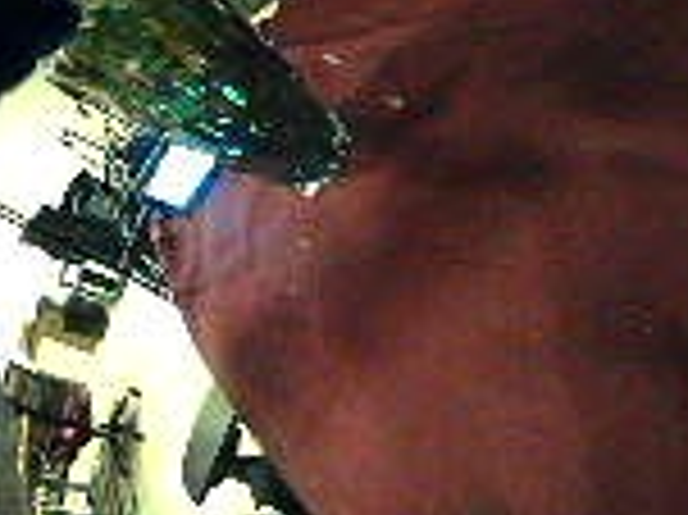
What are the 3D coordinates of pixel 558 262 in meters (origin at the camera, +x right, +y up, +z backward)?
(0.100, -0.004, -0.151)

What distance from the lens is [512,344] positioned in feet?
0.512

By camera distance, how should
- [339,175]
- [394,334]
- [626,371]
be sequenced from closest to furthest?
[626,371]
[394,334]
[339,175]

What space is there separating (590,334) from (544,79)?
0.481 ft

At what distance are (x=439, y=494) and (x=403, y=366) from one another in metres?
0.070

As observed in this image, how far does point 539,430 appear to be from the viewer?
0.137 meters

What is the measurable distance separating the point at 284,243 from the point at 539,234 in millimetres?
202

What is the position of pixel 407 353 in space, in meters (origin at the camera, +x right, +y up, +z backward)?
(0.035, -0.053, -0.192)

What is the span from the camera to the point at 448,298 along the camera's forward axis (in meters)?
0.185

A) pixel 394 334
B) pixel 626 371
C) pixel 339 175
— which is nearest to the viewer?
pixel 626 371

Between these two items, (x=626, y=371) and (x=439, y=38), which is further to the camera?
(x=439, y=38)

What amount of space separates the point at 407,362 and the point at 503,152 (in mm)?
130

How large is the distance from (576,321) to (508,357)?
3.6 centimetres

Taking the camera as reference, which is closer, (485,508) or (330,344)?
(485,508)

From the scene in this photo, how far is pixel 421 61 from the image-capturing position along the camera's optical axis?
253 mm

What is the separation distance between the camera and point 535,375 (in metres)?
0.145

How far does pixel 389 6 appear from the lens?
312mm

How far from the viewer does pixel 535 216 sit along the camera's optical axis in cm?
16.4

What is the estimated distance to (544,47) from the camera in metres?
0.181

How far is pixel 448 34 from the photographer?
24.0 cm

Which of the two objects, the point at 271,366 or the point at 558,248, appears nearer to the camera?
the point at 558,248

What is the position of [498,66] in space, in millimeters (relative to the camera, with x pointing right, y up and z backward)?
(105, 125, -202)

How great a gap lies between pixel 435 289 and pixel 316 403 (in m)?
0.109
